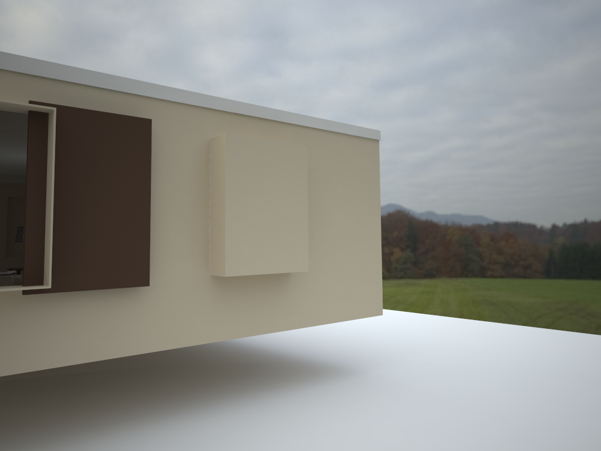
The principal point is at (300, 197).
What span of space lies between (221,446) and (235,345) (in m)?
4.20

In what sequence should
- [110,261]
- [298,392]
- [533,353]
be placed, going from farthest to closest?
[533,353] > [298,392] > [110,261]

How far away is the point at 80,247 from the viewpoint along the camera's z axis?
415cm

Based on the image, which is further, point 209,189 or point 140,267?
point 209,189

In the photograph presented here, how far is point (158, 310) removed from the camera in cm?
469

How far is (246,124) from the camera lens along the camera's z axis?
5.48 m

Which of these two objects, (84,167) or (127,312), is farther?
(127,312)

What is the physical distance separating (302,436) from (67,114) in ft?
11.0

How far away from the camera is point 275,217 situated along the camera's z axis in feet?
17.4

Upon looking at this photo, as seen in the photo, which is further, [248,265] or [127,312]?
[248,265]

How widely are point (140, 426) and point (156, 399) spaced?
32.2 inches

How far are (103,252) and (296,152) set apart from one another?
222 cm

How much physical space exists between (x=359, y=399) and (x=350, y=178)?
8.45 feet

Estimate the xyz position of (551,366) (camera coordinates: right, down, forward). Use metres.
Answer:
(3.33, 2.23, 6.89)

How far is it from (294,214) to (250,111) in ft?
3.90

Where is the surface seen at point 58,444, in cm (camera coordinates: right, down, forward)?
(-205, 208, 439)

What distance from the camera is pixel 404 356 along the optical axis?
752 centimetres

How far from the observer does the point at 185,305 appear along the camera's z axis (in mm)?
4872

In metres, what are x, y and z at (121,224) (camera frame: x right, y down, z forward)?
(-1.51, 0.23, 4.39)

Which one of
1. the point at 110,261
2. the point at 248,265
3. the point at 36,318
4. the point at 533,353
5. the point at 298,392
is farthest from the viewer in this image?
the point at 533,353

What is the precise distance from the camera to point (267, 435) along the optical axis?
4543 mm

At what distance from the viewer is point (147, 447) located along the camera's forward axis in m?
4.30

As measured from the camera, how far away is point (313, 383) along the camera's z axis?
20.3 ft
